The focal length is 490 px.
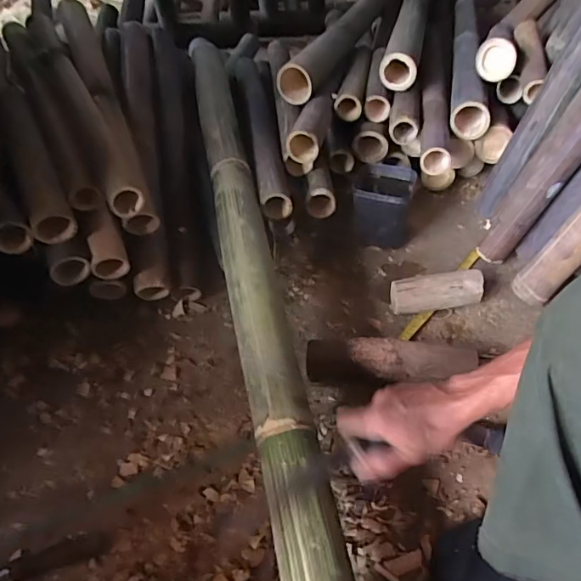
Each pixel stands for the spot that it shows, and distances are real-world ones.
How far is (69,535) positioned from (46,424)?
17.6 centimetres

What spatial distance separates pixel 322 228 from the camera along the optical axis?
1023 mm

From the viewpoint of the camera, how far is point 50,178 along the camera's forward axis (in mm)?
785

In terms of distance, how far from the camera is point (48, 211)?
74.8 cm

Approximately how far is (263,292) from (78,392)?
1.086 feet

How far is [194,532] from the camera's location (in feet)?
1.968

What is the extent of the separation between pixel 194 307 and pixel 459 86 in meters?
0.659

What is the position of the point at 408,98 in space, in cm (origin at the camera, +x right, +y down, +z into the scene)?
(23.6, -37.4, 95.8)

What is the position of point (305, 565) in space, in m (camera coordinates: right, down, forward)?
(0.016, 0.259, 0.452)

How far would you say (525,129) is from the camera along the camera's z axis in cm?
85.5

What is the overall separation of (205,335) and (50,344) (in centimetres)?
24.6

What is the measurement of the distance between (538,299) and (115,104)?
0.823 m

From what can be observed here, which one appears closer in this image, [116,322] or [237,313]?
[237,313]

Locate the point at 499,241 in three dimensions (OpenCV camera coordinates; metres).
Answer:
(0.374, -0.086, 0.838)

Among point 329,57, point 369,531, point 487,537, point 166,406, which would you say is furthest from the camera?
point 329,57

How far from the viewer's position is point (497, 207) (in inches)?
35.36

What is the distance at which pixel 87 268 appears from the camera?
2.504 feet

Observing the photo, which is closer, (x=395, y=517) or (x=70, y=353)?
(x=395, y=517)

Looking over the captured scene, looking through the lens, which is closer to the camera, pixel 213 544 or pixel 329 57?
pixel 213 544

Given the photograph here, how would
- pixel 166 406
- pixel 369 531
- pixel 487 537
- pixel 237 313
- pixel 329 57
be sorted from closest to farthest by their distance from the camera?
1. pixel 487 537
2. pixel 369 531
3. pixel 237 313
4. pixel 166 406
5. pixel 329 57

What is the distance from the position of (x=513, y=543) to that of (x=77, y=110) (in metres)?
0.886

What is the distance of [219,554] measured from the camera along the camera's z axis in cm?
57.8

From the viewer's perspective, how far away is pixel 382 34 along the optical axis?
5.551 feet
